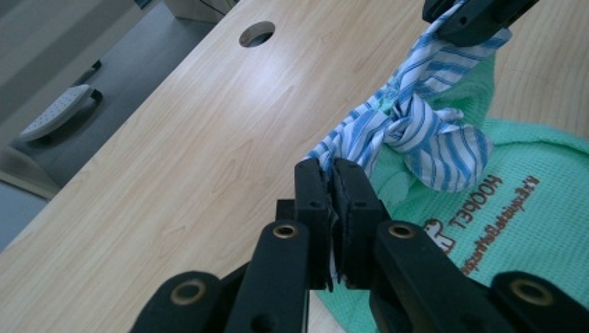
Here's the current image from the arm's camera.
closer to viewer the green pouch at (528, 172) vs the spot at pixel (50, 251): green pouch at (528, 172)
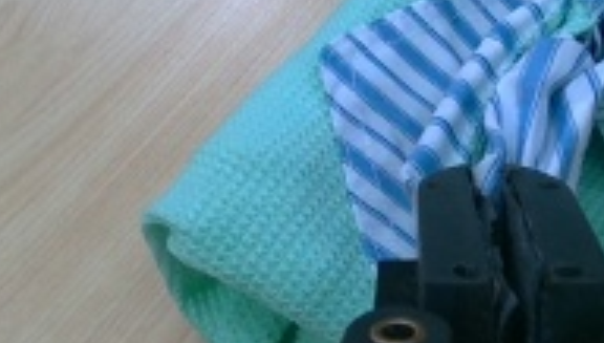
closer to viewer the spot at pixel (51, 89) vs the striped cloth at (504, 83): striped cloth at (504, 83)
